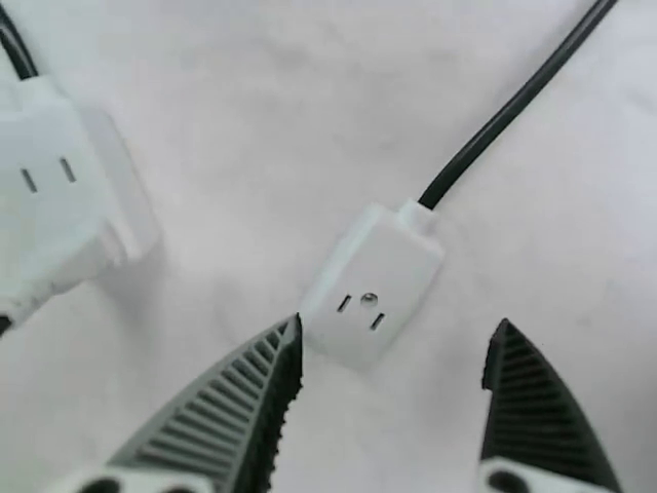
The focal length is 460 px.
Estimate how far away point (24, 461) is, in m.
0.195
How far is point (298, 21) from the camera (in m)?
0.131
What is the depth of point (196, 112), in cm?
14.1
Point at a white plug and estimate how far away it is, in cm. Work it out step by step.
Position in the image: (375, 279)
Opposite edges: (332, 255), (418, 307)
Apparent span = √((418 − 332)² + (307 − 255)²) = 100 px
Physical span ≈ 3.2 cm
Distance = focal length × physical span / apparent span = 460 × 3.2 / 100 = 14.7 cm
